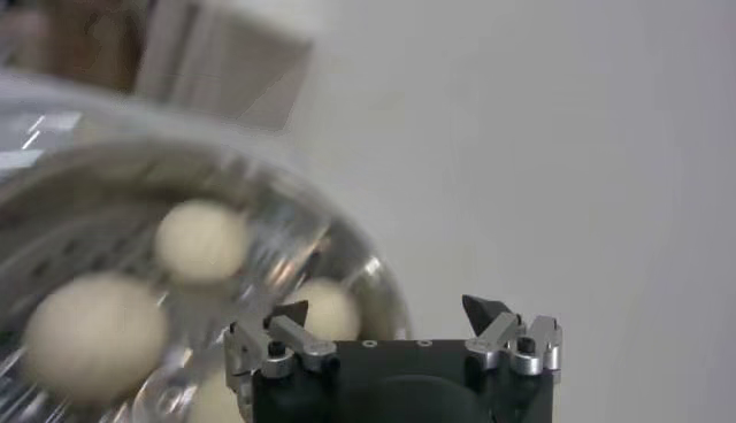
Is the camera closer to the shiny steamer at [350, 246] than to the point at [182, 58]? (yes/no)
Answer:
Yes.
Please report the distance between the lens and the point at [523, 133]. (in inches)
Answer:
About 18.6 in.
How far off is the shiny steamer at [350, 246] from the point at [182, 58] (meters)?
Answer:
About 1.032 m.
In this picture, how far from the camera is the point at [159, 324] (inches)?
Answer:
About 9.8 in.
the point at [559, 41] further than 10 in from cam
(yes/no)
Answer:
Yes.
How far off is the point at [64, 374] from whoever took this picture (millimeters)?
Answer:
About 215 mm.
